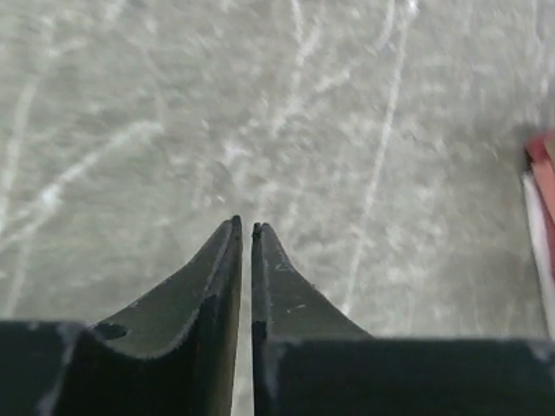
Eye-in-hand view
Prompt: Need depth of the point at x=204, y=236 from the camera. Use cm. Answer in JSON.
Response: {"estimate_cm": 40.0}

Prompt: Of the point at x=212, y=326 and the point at x=511, y=74, which is a longer way from the camera? Answer in JSON.
Response: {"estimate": "point at x=511, y=74"}

Prompt: Checking: how far is the point at x=379, y=94 from my camera right now, in cm? Answer in JSON.
Response: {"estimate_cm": 49.4}

Prompt: What distance separates the point at x=551, y=195 from the camera, in cm? Answer in JSON.
Response: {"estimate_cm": 56.1}

Prompt: Is the point at x=515, y=56 or is the point at x=85, y=302 the farther one from the camera? Answer in JSON.
Response: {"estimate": "point at x=515, y=56"}

